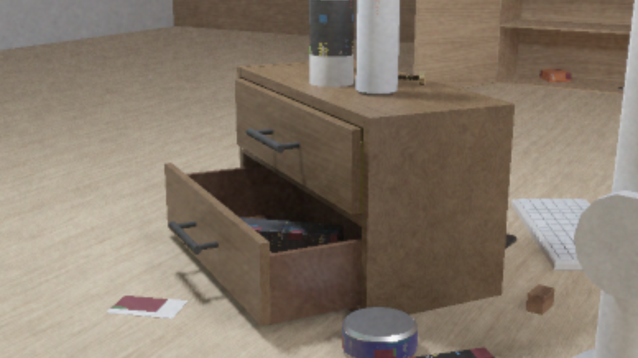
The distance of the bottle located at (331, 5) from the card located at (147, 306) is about four hundred fifty-two millimetres.
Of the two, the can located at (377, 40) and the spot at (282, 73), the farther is the spot at (282, 73).
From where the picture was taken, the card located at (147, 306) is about one thousand eighty-five millimetres away.
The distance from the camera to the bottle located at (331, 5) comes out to one thousand one hundred thirty-four millimetres.
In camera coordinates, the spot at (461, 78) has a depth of two thousand six hundred nine millimetres.
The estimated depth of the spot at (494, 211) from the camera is one thousand seventy-five millimetres.
